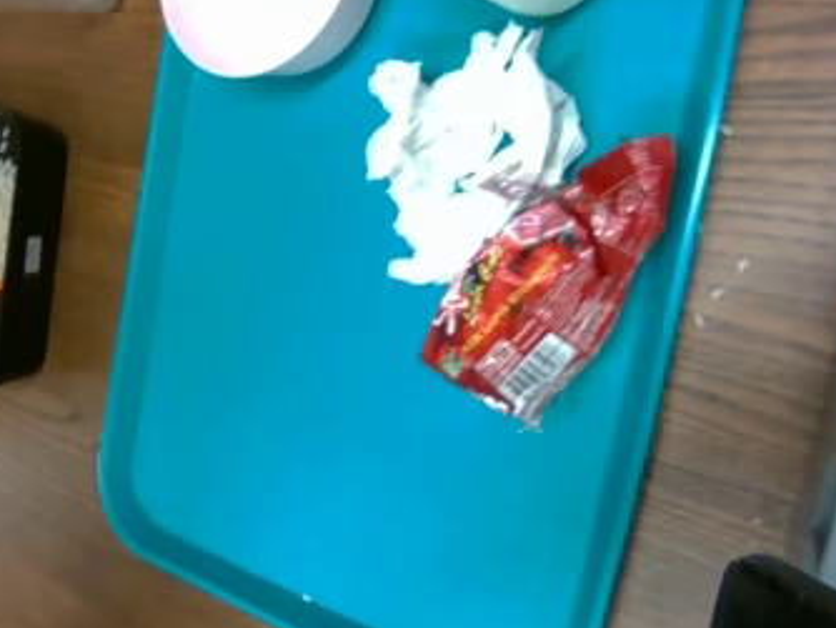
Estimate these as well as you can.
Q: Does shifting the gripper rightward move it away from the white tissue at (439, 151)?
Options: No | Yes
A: No
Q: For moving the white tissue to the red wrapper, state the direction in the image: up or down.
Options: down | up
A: down
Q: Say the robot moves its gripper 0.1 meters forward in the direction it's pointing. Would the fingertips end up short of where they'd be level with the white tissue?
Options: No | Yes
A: Yes
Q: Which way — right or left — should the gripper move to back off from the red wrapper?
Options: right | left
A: left
